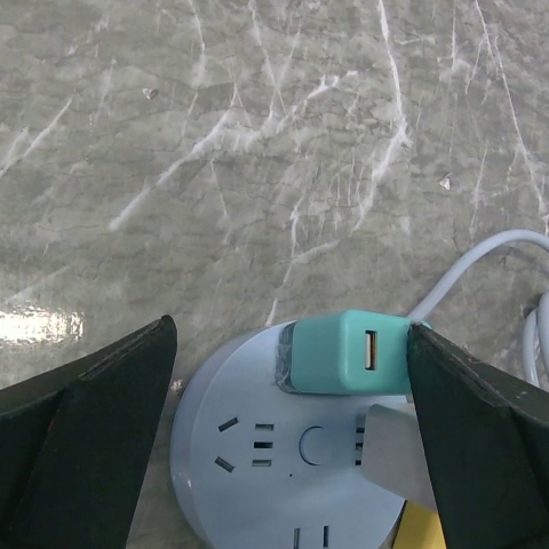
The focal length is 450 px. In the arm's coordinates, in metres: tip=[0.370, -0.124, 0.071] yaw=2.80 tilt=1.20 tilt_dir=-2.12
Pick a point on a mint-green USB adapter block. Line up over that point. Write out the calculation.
Mint-green USB adapter block: pixel (349, 351)
Spot straight below the gripper: (265, 337)
Error right in the image: about 0.014 m
Error up in the image: about -0.008 m
Image right, in the arm's axes = (cos(yaw), sin(yaw)) = (cos(2.80), sin(2.80)) = (-0.942, 0.335)
Image up, in the arm's axes = (-sin(yaw), cos(yaw)) = (-0.335, -0.942)
Move = error right * image right + error up * image up = 0.014 * (-0.942, 0.335) + (-0.008) * (-0.335, -0.942) = (-0.011, 0.012) m
Goal = tip + move = (0.370, -0.124) + (-0.011, 0.012) = (0.359, -0.112) m
Length of the move = sqrt((-0.011)^2 + 0.012^2) = 0.016 m
Lined up before the move (within 0.02 m)? 0.016 < 0.02, so yes
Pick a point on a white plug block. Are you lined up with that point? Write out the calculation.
White plug block: pixel (392, 462)
Spot straight below the gripper: (265, 337)
Error right in the image: about 0.042 m
Error up in the image: about -0.043 m
Image right, in the arm's axes = (cos(yaw), sin(yaw)) = (cos(2.80), sin(2.80)) = (-0.942, 0.335)
Image up, in the arm's axes = (-sin(yaw), cos(yaw)) = (-0.335, -0.942)
Move = error right * image right + error up * image up = 0.042 * (-0.942, 0.335) + (-0.043) * (-0.335, -0.942) = (-0.025, 0.055) m
Goal = tip + move = (0.370, -0.124) + (-0.025, 0.055) = (0.345, -0.069) m
Length of the move = sqrt((-0.025)^2 + 0.055^2) = 0.060 m
Lined up (within 0.02 m)? 0.060 >= 0.02, so no
